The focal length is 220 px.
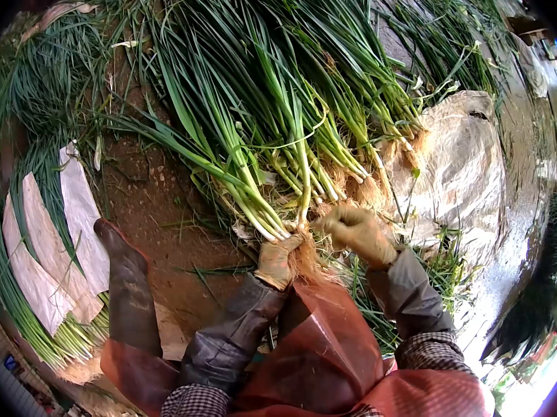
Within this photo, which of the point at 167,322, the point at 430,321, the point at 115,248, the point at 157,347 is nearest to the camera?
the point at 430,321

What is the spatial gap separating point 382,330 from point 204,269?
0.641 metres

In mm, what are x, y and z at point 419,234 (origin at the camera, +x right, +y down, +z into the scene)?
(453, 84, 575)

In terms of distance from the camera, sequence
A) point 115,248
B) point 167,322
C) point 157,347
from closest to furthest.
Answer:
point 157,347 → point 115,248 → point 167,322

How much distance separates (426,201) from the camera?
56.5 cm

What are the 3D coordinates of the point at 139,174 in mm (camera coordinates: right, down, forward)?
(-396, -99, 514)

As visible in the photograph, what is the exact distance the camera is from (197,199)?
0.530 meters

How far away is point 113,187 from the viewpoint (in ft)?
1.675

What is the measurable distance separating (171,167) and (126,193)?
180 millimetres

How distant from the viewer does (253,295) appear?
1.090 feet

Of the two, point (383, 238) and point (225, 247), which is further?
point (225, 247)

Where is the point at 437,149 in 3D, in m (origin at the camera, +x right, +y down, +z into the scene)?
(0.516, -0.191, 0.535)

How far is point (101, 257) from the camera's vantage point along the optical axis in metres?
0.511

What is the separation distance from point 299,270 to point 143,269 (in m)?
0.457

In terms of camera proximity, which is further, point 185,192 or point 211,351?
point 185,192

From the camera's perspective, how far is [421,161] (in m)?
0.533

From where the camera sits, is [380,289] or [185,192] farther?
[185,192]

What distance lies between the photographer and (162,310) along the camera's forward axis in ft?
1.927

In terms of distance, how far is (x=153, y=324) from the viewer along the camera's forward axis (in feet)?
1.312

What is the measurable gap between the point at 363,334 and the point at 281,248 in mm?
199

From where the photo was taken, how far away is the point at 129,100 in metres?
0.461

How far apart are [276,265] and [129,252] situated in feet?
1.507

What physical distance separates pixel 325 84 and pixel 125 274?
0.715 m
